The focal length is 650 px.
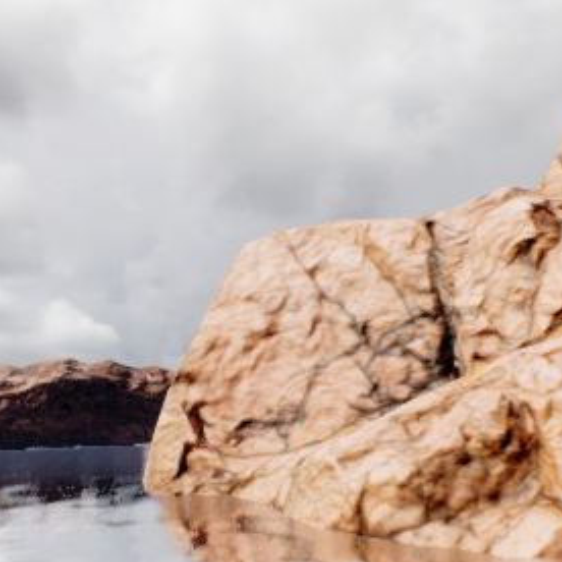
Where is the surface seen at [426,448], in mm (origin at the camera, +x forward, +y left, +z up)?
(40757, -8320, -10271)

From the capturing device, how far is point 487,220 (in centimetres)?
5885

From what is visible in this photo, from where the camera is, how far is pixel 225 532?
130ft

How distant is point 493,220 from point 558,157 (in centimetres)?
1990

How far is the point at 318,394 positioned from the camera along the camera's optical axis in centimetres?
6448

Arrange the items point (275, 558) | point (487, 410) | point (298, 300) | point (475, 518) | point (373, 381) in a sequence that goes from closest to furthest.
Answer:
point (275, 558) → point (475, 518) → point (487, 410) → point (373, 381) → point (298, 300)

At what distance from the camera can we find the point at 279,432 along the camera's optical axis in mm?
63984

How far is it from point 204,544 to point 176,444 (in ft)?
76.5

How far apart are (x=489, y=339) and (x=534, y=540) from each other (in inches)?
754

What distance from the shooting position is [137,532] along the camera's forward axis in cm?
3935

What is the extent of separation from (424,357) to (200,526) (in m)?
30.2

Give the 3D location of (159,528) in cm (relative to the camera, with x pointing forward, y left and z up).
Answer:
(4066, 796, -1621)

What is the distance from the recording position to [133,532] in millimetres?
39359

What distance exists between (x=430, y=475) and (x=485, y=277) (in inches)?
823

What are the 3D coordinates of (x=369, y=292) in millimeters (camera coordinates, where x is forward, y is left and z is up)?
(69046, -8326, -1501)

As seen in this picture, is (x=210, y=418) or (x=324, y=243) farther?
(x=324, y=243)

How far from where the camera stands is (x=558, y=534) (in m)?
35.5

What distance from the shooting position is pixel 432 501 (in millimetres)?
38503

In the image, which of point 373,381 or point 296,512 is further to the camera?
point 373,381

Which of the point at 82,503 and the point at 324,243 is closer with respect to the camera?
the point at 82,503

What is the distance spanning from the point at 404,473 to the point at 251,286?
37725 millimetres

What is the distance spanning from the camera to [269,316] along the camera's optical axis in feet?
235

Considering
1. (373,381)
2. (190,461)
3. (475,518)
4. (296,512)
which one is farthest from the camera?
(373,381)
